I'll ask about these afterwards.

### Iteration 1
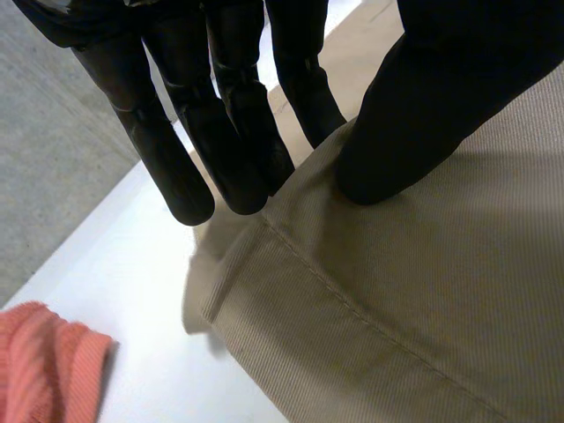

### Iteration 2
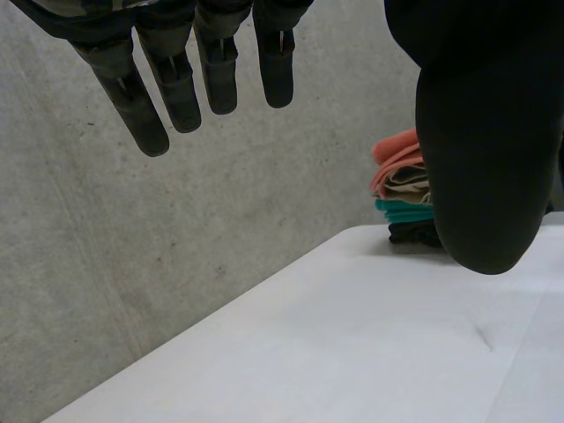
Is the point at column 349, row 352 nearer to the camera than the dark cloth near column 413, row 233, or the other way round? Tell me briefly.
the point at column 349, row 352

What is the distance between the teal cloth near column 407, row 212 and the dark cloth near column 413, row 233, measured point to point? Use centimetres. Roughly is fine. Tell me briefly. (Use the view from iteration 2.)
Around 4 centimeters, point to point.

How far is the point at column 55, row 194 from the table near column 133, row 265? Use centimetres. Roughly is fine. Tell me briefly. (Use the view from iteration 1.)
approx 33 centimeters

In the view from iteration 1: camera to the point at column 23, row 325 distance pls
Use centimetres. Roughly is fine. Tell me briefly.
Roughly 21 centimeters from the viewpoint.

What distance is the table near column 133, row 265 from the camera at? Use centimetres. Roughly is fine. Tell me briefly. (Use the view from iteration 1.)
28 centimeters or so.

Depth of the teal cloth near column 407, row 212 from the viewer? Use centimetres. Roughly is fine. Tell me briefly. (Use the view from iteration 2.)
Somewhere near 64 centimeters.

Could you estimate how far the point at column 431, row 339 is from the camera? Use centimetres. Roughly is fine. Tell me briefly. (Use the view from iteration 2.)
It's roughly 41 centimeters from the lens.

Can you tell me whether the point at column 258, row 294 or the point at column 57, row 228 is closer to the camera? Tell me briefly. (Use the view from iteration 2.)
I'd say the point at column 57, row 228.

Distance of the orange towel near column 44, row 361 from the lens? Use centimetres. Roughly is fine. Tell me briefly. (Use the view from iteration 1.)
Its depth is about 19 centimeters.

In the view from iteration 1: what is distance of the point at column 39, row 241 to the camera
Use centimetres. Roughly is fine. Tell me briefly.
I'd estimate 51 centimeters.

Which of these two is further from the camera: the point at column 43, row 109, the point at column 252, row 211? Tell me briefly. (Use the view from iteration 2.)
The point at column 252, row 211 lies farther out.

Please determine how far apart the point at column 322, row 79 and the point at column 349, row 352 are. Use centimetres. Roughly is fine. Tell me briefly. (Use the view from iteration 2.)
81 centimeters or so.

